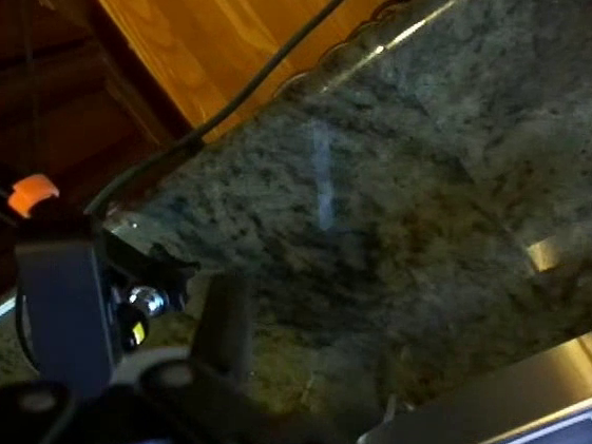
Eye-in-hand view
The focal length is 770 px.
Which of these two is further from the camera: the spot at 97,97, the spot at 566,261? -> spot at 97,97
Give the 3D distance separating the spot at 546,282 and the spot at 566,261. Answer in inches. Digits only. -> 0.8
the depth at the spot at 512,117, in inches? Digits only. -> 19.0
Camera distance of the spot at 546,282, in inches? Digits only. -> 20.2
What depth would a depth sensor at the camera report for the spot at 311,88, in inches? Digits only. -> 20.1
